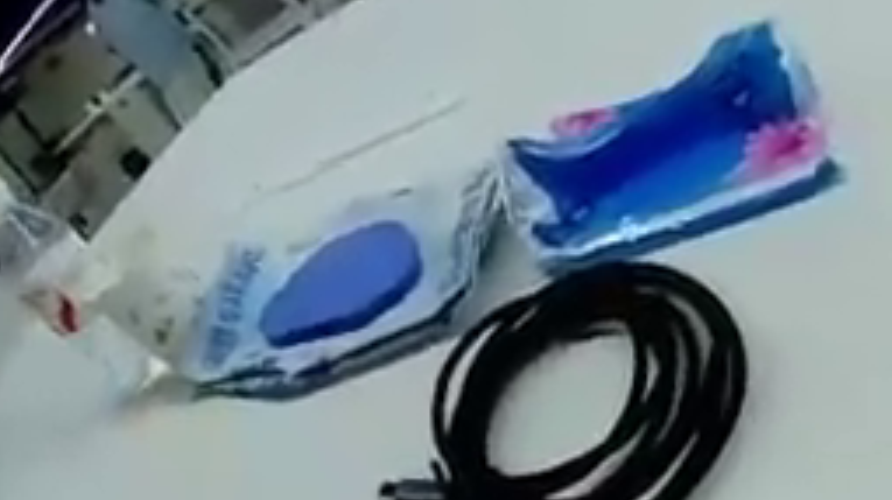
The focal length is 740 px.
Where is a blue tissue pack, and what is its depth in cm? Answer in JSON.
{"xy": [715, 152], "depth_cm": 29.3}
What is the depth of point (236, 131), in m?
0.904
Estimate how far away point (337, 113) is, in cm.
66.9
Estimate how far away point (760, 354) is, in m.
0.219
